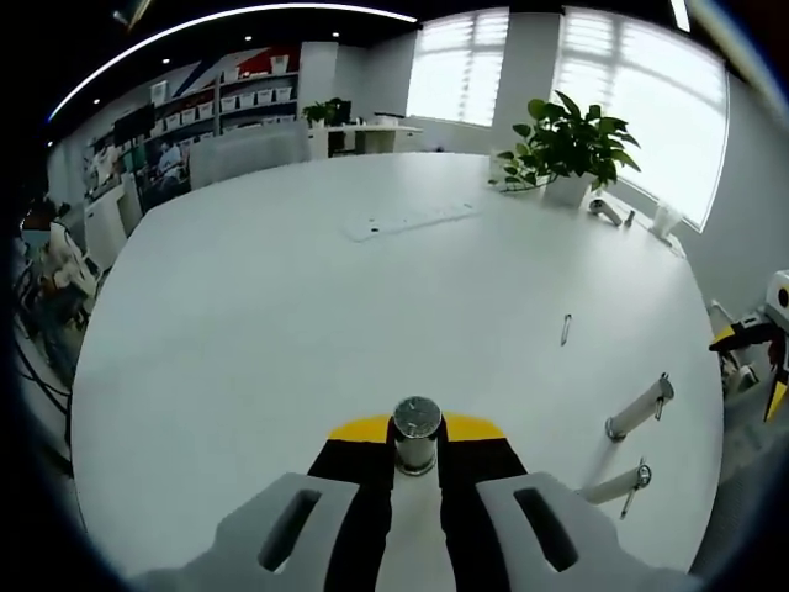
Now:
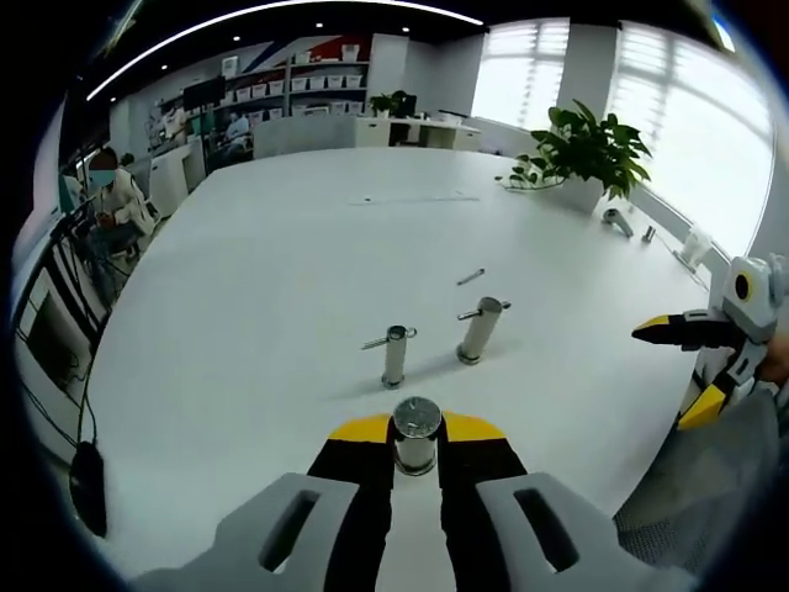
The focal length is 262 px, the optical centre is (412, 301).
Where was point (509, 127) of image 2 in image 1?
[446, 122]
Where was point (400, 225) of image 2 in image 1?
[440, 266]
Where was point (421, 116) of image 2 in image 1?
[356, 121]
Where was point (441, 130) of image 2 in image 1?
[379, 133]
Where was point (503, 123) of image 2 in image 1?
[440, 119]
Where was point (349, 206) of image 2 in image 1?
[354, 244]
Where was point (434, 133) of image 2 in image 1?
[370, 137]
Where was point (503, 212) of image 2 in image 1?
[523, 226]
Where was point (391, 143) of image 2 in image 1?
[330, 153]
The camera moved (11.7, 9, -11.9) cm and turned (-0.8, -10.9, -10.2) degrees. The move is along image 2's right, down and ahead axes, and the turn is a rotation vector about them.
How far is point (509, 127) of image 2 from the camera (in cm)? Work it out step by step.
Match in image 1: (446, 122)
Lens distortion: too large to triangulate
Depth ~ 267.0 cm
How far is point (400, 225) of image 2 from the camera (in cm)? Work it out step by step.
Match in image 1: (440, 266)
Lens distortion: small
With the camera's turn undone = (440, 266) rotated by (0.8, 10.9, 10.2) degrees = (498, 271)
Disparity in x = 498 - 400 = 98 px
Pixels from centre = 498 - 412 = 86 px
Depth = (focal length * move right - pixels from centre * move ahead) / disparity = (262 * 11.7 - 86 * (-11.9)) / 98 = (3065.4 - (-1023.4)) / 98 = 4088.8 / 98 = 41.7 cm
